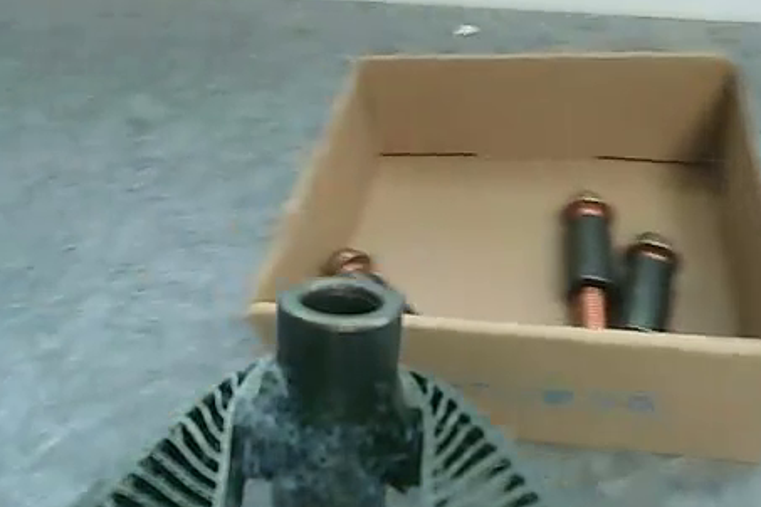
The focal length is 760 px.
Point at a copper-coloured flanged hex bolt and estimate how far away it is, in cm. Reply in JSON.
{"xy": [588, 252], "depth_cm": 27.4}
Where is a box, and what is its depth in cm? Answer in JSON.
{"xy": [444, 170], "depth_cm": 34.8}
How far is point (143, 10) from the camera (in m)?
0.544
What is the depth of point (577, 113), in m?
0.325
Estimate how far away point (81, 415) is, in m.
0.271
